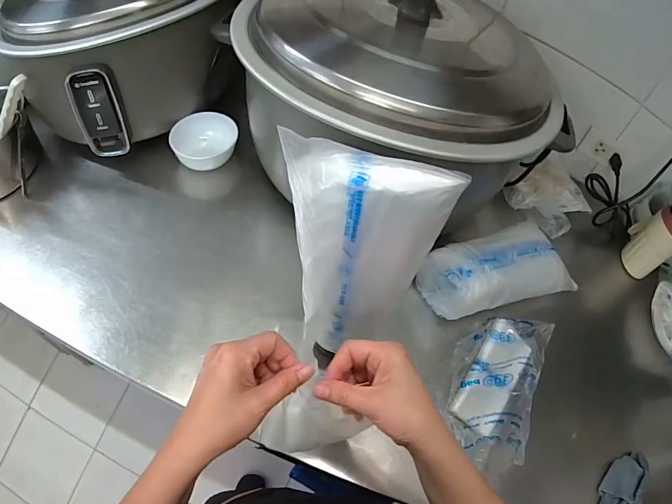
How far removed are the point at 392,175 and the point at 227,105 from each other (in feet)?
1.74

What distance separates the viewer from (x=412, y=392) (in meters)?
0.32

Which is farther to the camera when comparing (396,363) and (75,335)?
(75,335)

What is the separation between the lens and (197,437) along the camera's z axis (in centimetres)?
27.8

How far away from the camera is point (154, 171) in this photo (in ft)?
2.17

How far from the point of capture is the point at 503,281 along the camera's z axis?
53.9 cm

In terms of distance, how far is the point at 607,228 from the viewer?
2.377 ft

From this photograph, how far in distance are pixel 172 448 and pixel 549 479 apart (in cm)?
51.4

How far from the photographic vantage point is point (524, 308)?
0.62 metres

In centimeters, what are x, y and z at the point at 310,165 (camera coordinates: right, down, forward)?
(-1.8, -6.4, 31.9)

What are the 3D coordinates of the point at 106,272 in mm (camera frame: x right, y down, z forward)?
(-318, 21, 543)

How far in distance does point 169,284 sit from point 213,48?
354 millimetres

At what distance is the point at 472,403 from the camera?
0.51 m

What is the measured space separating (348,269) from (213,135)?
0.41m

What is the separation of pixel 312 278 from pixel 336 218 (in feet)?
0.27

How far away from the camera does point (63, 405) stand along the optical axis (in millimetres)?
1136

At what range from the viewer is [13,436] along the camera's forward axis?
1039 mm

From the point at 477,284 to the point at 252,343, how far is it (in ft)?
1.05

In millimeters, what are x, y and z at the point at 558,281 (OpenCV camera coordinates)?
(339, 33, 593)
